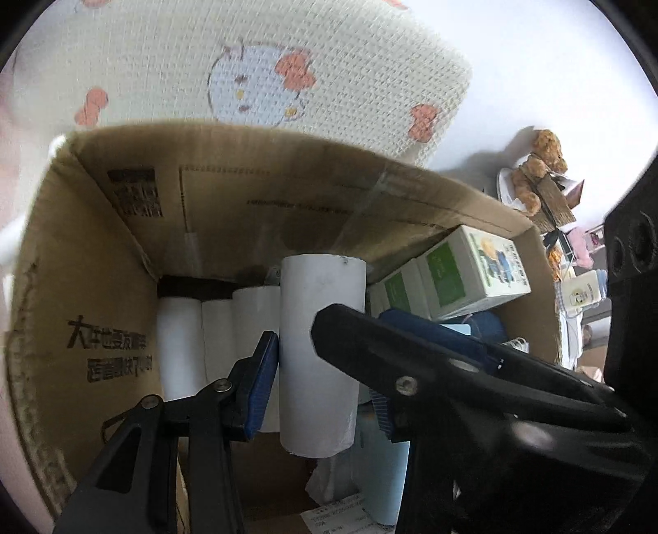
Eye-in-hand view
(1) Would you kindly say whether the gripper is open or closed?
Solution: The gripper's jaws are open, with one on either side of a white roll.
(2) Say the depth of the white paper roll at pixel x=312, y=397. (in mm) Use a full sentence.
Solution: In camera coordinates, the white paper roll at pixel x=312, y=397 has a depth of 102 mm.
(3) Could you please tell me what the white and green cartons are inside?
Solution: A cardboard box
(4) So how far is the white paper roll at pixel x=312, y=397 from pixel x=329, y=107 in mm? Use a full sentence.
Solution: The real-world distance between the white paper roll at pixel x=312, y=397 and pixel x=329, y=107 is approximately 252 mm.
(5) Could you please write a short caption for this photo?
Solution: A black gripper reaches into a cardboard box holding white rolls and small cartons.
